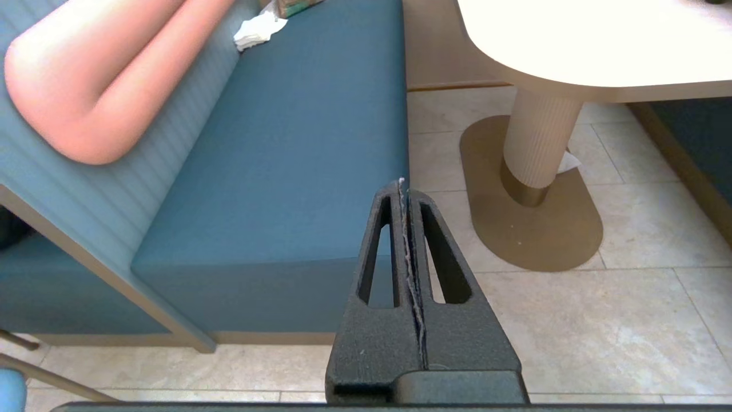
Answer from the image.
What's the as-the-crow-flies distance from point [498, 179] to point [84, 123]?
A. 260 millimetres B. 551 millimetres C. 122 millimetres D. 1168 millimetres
D
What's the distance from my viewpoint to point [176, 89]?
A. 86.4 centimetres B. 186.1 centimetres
A
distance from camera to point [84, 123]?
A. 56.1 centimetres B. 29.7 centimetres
A
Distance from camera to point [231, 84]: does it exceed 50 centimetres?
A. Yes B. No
A
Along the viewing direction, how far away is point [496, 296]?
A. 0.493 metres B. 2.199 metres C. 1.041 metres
C
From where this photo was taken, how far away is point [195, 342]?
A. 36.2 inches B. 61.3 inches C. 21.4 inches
A
